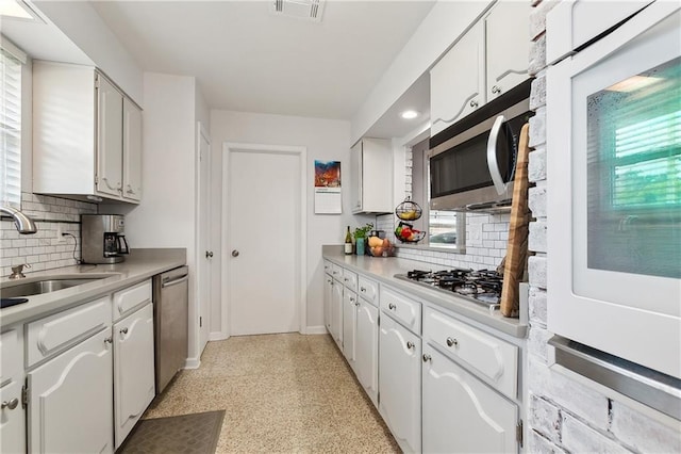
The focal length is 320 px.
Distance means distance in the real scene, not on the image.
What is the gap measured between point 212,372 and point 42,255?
56.8 inches

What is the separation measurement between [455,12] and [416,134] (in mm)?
1323

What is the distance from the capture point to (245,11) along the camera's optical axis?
1.88 metres

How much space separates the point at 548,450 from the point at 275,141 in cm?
342

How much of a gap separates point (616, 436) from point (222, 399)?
2242 millimetres

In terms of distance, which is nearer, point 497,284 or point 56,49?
point 497,284

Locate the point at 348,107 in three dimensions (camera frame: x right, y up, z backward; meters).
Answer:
(0.08, 1.25, -3.32)

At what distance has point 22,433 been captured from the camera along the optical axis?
1002mm

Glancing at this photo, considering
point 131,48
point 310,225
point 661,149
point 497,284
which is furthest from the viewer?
point 310,225

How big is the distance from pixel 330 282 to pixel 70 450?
89.1 inches

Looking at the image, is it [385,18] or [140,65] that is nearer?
[385,18]

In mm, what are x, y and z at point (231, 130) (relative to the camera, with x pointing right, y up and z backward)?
(-1186, 1047, -3459)

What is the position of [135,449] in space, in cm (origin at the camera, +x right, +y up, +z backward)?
(-109, -118, -169)

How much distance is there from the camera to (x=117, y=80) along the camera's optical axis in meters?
2.21

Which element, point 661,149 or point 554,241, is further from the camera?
point 554,241

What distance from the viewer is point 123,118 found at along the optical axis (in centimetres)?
232

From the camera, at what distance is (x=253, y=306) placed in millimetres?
3598

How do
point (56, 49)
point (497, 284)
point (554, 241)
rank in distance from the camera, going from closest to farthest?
1. point (554, 241)
2. point (497, 284)
3. point (56, 49)

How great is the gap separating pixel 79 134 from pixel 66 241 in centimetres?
74

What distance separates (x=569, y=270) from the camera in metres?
0.60

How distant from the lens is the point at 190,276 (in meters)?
2.69

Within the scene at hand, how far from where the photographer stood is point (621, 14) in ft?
1.66

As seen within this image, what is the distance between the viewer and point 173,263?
2.39 metres
